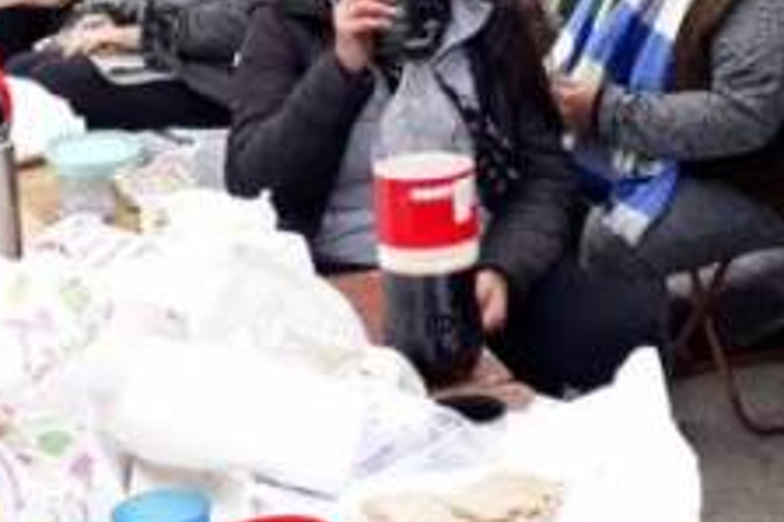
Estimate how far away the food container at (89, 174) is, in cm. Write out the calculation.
Opposite edges: (47, 155), (142, 155)
Physical size ≈ 14.9 cm
Size in pixels = 142 - 47 = 95 px
Focal length ≈ 1800 px
Depth = focal length * physical size / size in pixels = 1800 * 14.9 / 95 = 282.3 cm
